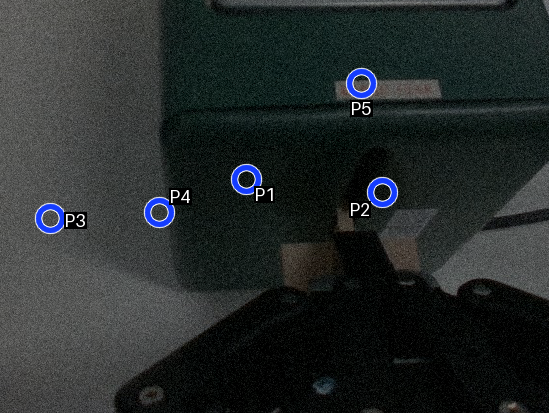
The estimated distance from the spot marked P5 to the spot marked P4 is 7.2 inches.
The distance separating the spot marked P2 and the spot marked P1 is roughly 2.0 inches.
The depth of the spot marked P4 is 12.9 inches.
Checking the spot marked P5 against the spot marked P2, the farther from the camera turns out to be the spot marked P2.
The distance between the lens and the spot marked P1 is 7.5 inches.
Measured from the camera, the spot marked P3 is 12.5 inches away.
